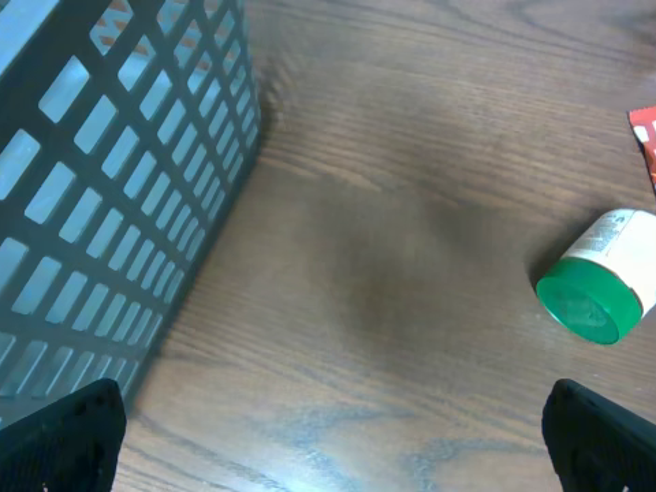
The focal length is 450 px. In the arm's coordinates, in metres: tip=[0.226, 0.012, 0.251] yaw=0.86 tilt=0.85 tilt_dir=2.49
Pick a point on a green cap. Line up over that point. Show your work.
Green cap: at (586, 298)
Spot straight below the gripper: (348, 421)
Gap right in the picture ≈ 0.164 m
Gap up in the picture ≈ 0.078 m
Picture right, in the arm's axes = (cos(yaw), sin(yaw)) = (cos(0.86), sin(0.86)) = (0.652, 0.758)
Picture up, in the arm's axes = (-sin(yaw), cos(yaw)) = (-0.758, 0.652)
Move = gap right × picture right + gap up × picture up = 0.164 × (0.652, 0.758) + 0.078 × (-0.758, 0.652) = (0.048, 0.175) m
Goal = tip + move = (0.226, 0.012) + (0.048, 0.175) = (0.274, 0.187) m
Length of the move = √(0.048² + 0.175²) = 0.181 m
Lined up to begin with (within 0.02 m)? 0.181 ≥ 0.02, so no
